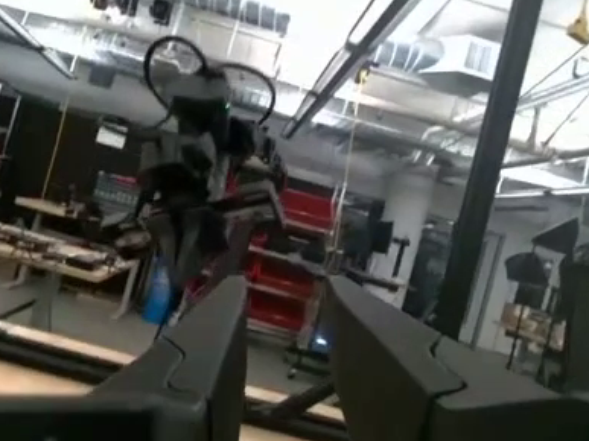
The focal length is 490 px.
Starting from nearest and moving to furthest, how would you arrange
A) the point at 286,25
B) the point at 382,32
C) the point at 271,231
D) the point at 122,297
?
the point at 271,231, the point at 382,32, the point at 286,25, the point at 122,297

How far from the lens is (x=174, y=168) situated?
1.499 ft

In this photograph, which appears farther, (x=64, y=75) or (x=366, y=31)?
(x=64, y=75)

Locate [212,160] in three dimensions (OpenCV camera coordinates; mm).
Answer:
(-85, -61, 495)

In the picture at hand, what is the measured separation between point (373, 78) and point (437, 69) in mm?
944

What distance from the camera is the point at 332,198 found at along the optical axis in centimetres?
497.2

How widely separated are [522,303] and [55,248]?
4.644 meters

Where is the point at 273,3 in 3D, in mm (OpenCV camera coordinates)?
(-181, -1739, 3924)

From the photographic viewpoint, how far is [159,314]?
446.9 centimetres

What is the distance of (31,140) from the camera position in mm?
4556

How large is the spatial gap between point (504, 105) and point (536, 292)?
16.152 feet

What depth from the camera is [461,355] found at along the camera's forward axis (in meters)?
0.071

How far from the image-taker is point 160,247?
1.503 feet

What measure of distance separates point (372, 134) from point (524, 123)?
56.15 inches

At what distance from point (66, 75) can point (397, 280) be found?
3874 millimetres

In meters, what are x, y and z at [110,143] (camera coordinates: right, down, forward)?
(-1.881, -0.782, 4.835)

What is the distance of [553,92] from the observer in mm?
4285

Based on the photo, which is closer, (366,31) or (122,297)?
(366,31)

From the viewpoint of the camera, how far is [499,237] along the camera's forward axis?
18.004 ft

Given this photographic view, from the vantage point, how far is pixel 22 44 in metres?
4.688

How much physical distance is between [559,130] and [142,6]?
4087mm

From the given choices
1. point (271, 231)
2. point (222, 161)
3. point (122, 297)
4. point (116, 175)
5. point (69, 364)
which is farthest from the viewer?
point (116, 175)
